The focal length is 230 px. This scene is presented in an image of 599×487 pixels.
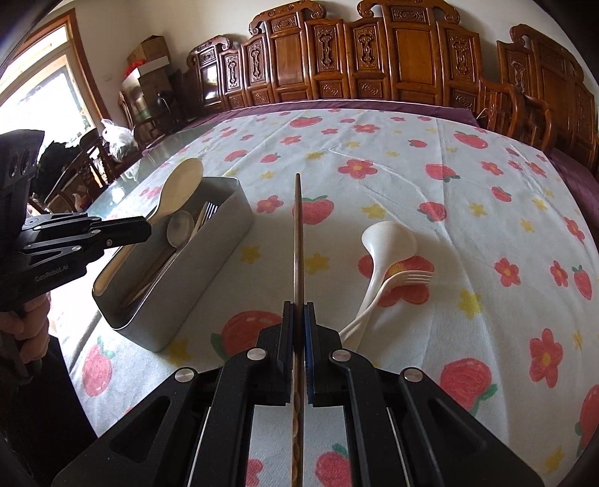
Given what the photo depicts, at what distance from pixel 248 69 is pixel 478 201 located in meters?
1.56

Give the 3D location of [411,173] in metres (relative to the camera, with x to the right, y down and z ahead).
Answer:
(0.159, -0.111, 0.282)

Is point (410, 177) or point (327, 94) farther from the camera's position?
point (327, 94)

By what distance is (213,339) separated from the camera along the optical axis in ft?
0.61

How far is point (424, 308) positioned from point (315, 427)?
0.12 meters

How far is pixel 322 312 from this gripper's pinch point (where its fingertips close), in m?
0.06

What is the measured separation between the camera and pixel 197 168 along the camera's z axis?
18.8cm

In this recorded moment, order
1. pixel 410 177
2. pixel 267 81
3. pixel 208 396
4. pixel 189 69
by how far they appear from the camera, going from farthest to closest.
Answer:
pixel 189 69
pixel 267 81
pixel 410 177
pixel 208 396

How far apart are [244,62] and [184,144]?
1018 mm

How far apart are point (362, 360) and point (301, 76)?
4.674ft

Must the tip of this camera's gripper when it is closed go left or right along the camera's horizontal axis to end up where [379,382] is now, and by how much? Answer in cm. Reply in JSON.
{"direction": "right", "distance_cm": 2.6}

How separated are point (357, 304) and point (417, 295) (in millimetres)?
53

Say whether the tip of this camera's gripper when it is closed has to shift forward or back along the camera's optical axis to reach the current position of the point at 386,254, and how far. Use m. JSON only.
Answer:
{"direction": "forward", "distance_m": 0.054}

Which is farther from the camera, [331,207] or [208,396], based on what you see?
[331,207]

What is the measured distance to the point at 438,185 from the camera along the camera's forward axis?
0.26 meters

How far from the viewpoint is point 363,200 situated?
0.864 feet

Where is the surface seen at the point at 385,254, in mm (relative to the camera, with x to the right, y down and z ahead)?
(72, 2, 183)

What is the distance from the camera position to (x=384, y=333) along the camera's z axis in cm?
16.0

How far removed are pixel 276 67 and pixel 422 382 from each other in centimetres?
154.7

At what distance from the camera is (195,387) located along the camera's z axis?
0.200 ft

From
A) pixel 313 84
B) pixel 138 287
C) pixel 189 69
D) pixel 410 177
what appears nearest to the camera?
pixel 138 287

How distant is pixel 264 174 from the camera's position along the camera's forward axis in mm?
351

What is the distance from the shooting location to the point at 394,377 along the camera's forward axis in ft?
0.23

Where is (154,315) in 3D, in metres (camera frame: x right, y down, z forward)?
(-0.125, 0.054, 0.168)

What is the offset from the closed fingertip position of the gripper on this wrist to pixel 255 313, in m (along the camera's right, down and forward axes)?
(-0.039, 0.016, 0.067)

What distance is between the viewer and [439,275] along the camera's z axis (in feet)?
0.59

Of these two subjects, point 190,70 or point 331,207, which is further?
point 190,70
